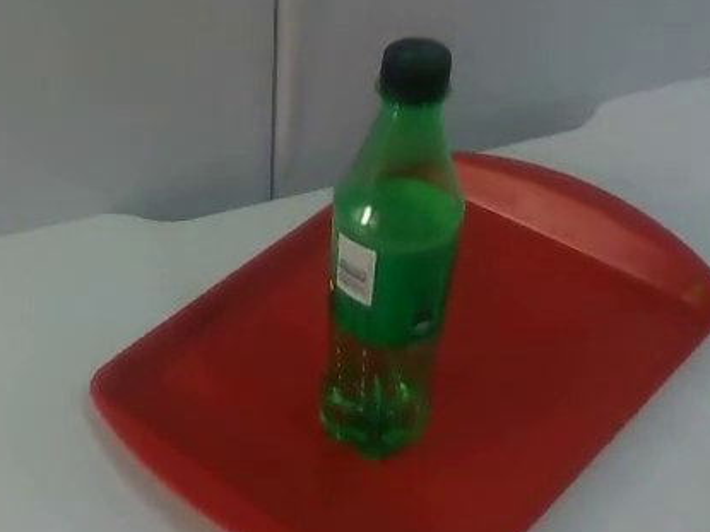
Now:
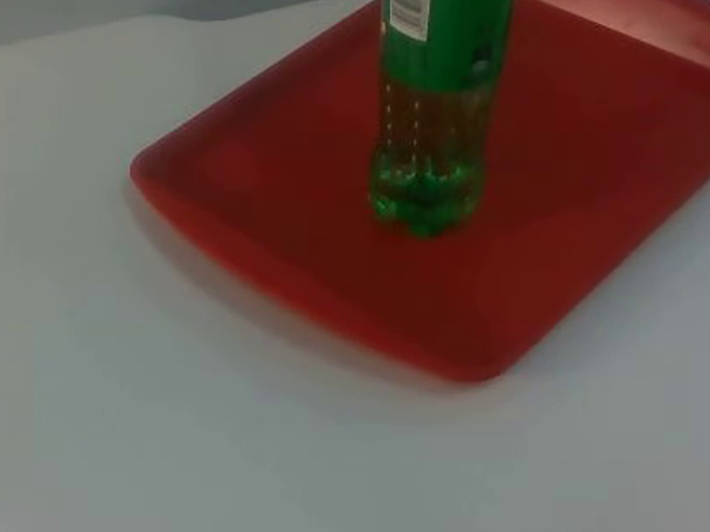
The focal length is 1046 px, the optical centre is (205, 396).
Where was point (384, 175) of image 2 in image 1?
[335, 399]
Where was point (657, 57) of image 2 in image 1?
[596, 269]
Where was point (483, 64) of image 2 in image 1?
[424, 324]
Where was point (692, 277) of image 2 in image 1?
[631, 510]
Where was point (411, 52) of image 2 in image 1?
[357, 311]
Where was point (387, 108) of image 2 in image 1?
[336, 349]
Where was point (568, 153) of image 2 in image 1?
[512, 372]
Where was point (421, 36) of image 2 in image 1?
[366, 301]
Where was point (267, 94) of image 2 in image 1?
[224, 304]
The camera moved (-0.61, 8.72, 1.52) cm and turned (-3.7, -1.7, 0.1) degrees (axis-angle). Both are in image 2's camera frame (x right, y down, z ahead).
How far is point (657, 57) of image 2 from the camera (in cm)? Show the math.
Match in image 1: (596, 269)
Lens distortion: small
Corrected for the turn = (596, 269) rotated by (3.7, 1.7, -0.1) degrees = (636, 197)
Parallax in y = 197 - 57 = 140 px
Pixels from centre = 197 - 396 = -199 px
Depth = (focal length × move down - pixels from centre × move ahead) / parallax = (1046 × 8.72 - (-199) × 1.52) / 140 = (9121.12 - (-302.48)) / 140 = 9423.6 / 140 = 67.3 cm
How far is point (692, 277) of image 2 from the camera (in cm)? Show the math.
Match in image 1: (631, 510)
Lens distortion: small
Corrected for the turn = (631, 510) rotated by (3.7, 1.7, -0.1) degrees = (666, 442)
Parallax in y = 442 - 277 = 165 px
Pixels from centre = 442 - 396 = 46 px
Depth = (focal length × move down - pixels from centre × move ahead) / parallax = (1046 × 8.72 - 46 × 1.52) / 165 = (9121.12 - 69.92) / 165 = 9051.2 / 165 = 54.9 cm
